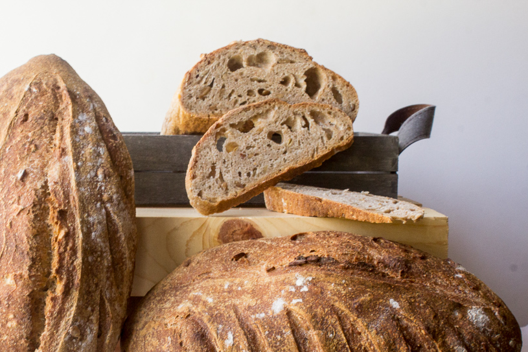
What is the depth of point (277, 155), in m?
0.68
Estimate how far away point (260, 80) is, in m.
0.72
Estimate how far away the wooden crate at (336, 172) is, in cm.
73.0
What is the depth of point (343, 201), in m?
0.67
